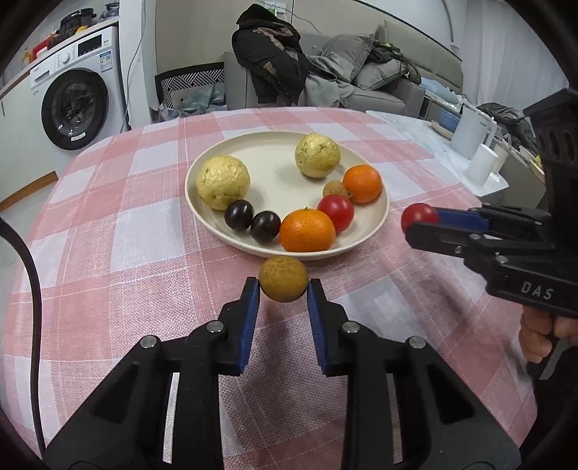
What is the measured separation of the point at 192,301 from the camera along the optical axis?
0.463ft

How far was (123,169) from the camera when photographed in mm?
246

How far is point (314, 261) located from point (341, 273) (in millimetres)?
24

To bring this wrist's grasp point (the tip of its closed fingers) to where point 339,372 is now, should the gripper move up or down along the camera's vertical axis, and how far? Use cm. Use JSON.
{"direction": "down", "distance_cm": 1.9}

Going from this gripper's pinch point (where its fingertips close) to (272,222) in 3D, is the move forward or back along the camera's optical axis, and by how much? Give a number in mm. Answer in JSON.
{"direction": "forward", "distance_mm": 32}

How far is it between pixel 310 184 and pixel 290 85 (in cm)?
88.0

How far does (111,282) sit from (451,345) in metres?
0.28

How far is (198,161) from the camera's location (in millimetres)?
214

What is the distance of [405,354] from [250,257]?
0.432 ft

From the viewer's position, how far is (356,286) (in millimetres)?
160

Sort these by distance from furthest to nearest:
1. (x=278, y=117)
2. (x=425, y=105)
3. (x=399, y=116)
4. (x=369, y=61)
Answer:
1. (x=425, y=105)
2. (x=369, y=61)
3. (x=399, y=116)
4. (x=278, y=117)

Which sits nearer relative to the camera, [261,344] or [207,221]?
[261,344]

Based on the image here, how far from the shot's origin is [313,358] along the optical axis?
0.12 metres

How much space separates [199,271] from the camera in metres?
0.16

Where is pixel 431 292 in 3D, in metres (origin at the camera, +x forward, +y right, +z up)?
(0.157, 0.130, -0.058)

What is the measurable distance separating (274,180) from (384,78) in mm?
1599

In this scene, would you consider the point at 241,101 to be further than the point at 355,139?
Yes

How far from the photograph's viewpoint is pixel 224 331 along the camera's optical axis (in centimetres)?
7.7

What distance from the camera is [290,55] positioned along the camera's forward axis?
85.0 centimetres

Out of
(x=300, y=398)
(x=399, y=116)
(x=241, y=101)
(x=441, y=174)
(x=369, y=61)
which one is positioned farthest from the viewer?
(x=369, y=61)

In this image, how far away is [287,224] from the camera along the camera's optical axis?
0.500 ft

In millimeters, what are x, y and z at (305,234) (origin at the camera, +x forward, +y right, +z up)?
(147, 15, -5)

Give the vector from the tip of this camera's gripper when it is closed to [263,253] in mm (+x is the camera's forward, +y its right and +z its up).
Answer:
(13, -13, 17)

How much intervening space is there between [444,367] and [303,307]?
0.11 metres

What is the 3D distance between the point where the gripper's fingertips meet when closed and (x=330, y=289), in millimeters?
46

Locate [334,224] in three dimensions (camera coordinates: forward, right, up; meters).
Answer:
(0.175, 0.041, 0.001)

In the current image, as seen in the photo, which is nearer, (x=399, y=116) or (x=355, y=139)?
(x=355, y=139)
